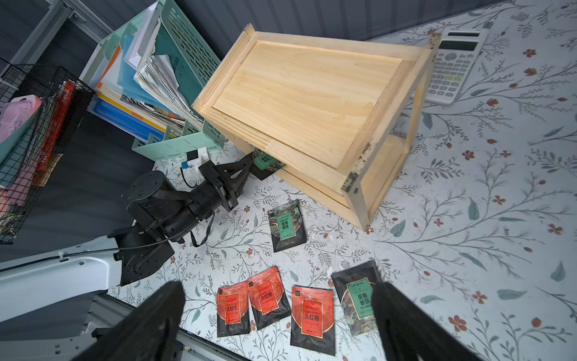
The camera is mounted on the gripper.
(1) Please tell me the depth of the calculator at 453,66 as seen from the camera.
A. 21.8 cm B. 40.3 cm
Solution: B
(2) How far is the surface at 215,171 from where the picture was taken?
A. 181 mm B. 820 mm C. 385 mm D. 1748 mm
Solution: C
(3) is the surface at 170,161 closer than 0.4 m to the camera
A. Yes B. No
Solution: B
